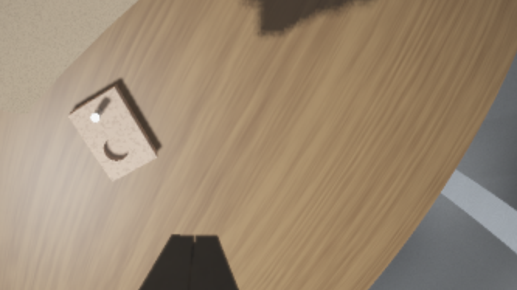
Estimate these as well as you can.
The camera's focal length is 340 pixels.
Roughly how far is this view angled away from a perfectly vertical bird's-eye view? approximately 27°
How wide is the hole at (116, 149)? approximately 2 cm
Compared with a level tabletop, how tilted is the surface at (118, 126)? approximately 0°
